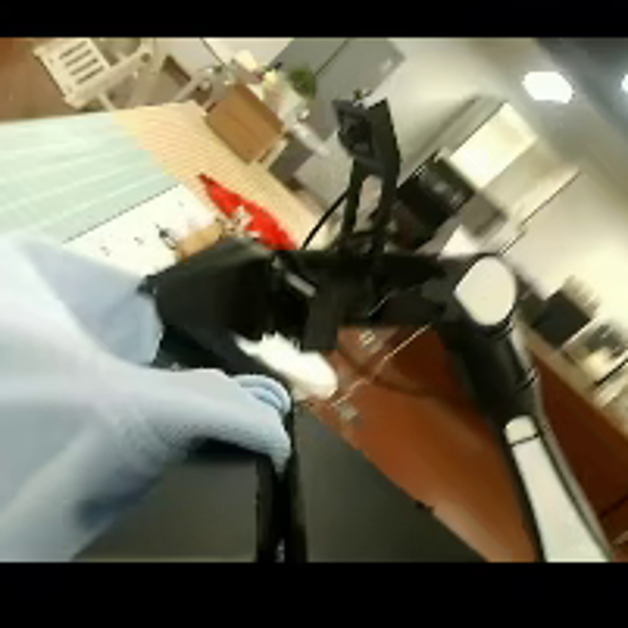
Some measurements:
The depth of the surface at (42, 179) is 126 cm.
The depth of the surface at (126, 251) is 131 cm.
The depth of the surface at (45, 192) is 124 cm.
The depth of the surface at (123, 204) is 145 cm.
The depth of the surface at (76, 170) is 140 cm.
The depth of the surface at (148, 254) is 137 cm.
